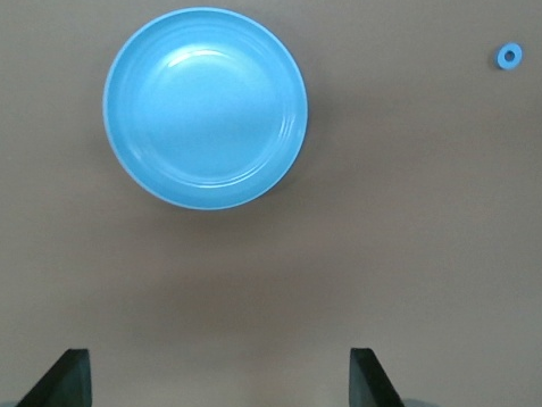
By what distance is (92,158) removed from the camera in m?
0.451

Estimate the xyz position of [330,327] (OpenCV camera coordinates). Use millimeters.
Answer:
(72, 153, 552)

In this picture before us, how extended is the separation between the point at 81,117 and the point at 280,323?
1.076 ft

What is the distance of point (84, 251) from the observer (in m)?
0.487

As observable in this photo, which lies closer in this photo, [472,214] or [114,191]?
[114,191]

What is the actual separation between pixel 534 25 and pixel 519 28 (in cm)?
1.5

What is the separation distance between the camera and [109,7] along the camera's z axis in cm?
40.1

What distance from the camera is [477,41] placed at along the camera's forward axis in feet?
1.458

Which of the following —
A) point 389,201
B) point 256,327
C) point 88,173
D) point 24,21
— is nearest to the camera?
point 24,21

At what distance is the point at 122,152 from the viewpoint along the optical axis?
429mm

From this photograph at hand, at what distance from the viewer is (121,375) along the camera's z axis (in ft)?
1.811

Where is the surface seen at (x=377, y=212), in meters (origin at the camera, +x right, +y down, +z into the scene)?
(0.119, 0.009, 0.502)

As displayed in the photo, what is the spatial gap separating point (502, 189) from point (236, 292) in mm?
325

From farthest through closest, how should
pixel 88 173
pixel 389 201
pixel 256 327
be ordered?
pixel 256 327
pixel 389 201
pixel 88 173

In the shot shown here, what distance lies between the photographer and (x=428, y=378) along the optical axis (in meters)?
0.595

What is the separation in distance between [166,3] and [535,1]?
0.359 metres

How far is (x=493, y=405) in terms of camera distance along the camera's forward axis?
0.622m

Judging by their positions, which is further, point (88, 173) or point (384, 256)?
point (384, 256)

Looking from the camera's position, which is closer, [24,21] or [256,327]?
[24,21]

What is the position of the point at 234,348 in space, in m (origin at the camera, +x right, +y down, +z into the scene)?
(-0.046, 0.180, 0.551)

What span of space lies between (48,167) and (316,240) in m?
0.302

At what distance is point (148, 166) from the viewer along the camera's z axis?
1.456ft

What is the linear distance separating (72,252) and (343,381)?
377 mm
